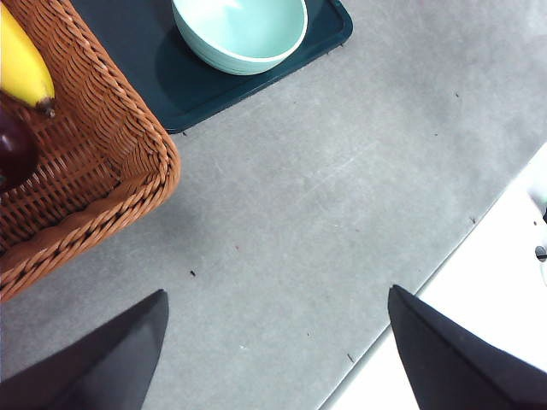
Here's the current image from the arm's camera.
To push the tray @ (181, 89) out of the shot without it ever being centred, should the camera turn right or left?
right
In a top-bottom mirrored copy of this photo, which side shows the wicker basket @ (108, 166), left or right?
left
